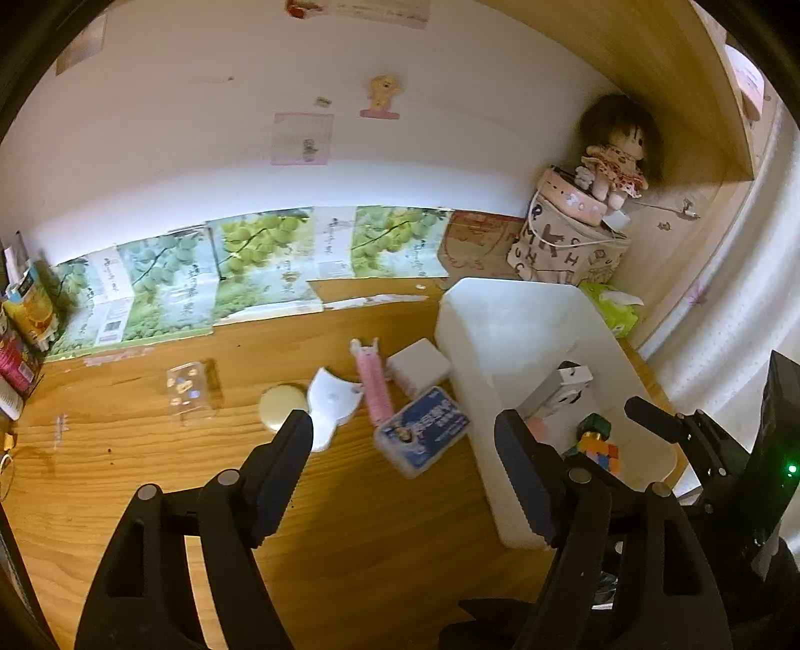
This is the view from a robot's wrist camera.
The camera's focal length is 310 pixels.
> What's the distance from my viewpoint to the white box at pixel x=418, y=369? Roughly is fine. Use a full sentence.
The camera sees the white box at pixel x=418, y=369 at a depth of 33 cm.
> open gripper how much for the white box at pixel x=418, y=369? Roughly is fine. Use a full sentence.
In reality, the white box at pixel x=418, y=369 is 6 cm wide.
> How far off is the white bin from whoever took this picture? Roughly is fine. Use a full sentence.
The scene depth at the white bin is 44 cm.
